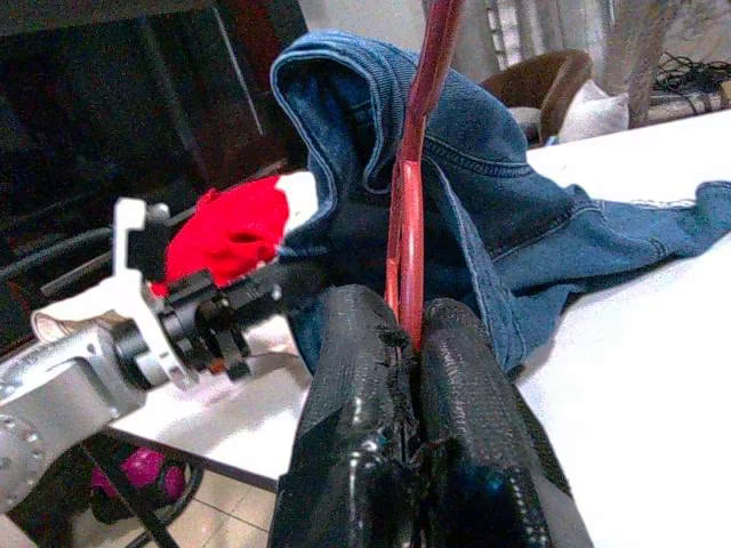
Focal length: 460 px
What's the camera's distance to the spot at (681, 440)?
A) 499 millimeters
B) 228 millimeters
B
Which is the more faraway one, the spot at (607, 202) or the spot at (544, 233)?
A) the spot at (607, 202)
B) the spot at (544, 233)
A
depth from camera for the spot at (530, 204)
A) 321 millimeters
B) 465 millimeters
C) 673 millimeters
A
